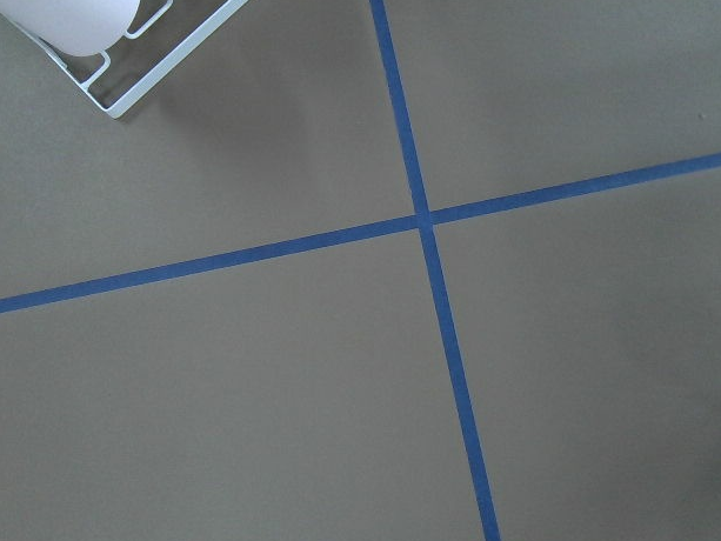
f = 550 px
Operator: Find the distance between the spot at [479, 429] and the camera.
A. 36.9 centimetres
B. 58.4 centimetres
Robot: A
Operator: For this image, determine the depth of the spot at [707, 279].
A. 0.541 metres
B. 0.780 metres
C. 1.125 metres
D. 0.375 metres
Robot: D
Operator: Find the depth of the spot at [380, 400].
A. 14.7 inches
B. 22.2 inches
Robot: A
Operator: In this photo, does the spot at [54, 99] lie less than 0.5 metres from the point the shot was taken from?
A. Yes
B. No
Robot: A
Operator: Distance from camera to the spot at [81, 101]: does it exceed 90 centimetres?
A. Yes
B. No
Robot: B
